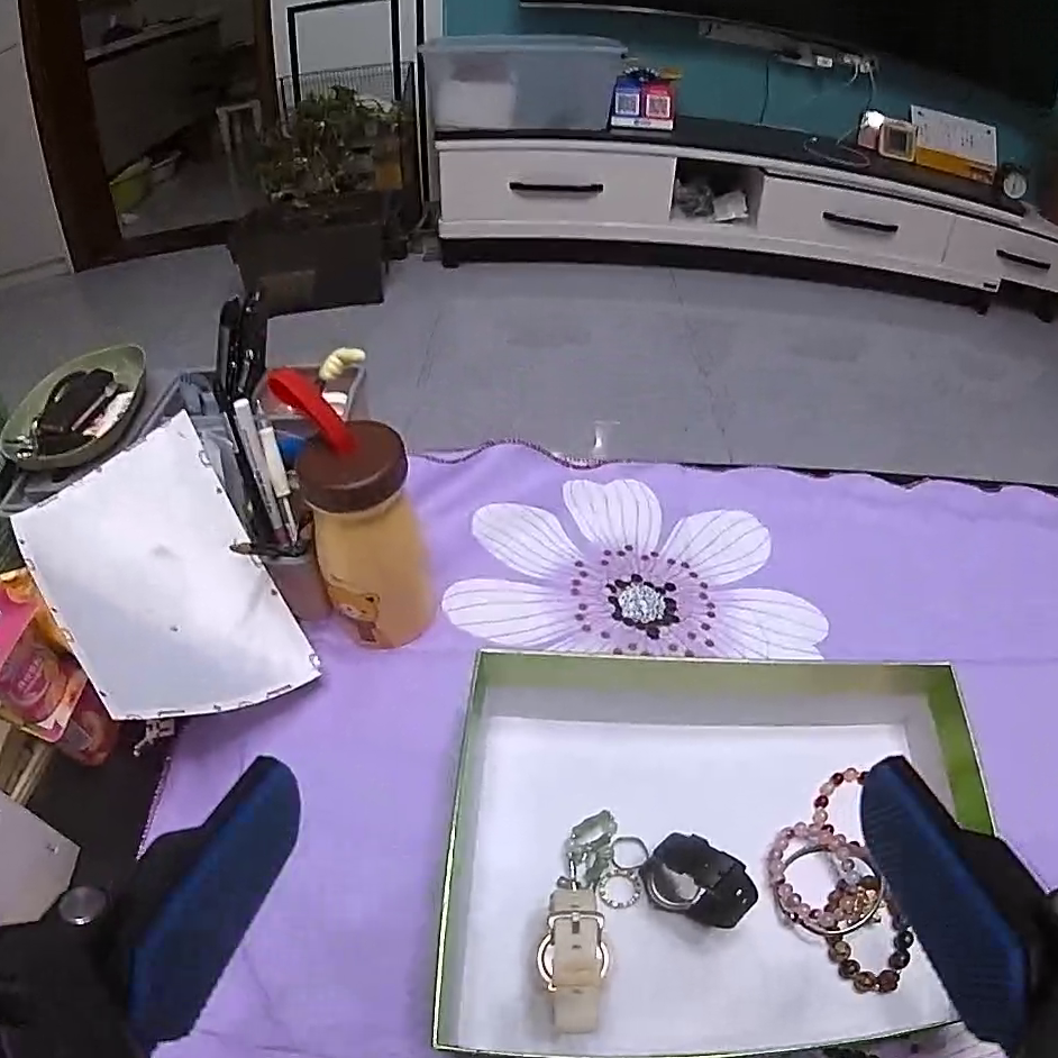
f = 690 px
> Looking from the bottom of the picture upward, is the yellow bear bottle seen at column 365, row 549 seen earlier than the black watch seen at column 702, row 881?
no
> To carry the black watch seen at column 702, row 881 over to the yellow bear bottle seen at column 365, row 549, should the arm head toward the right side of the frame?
no
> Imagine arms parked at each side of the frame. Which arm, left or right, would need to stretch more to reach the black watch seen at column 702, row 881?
left
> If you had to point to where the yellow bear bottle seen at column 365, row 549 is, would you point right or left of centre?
left
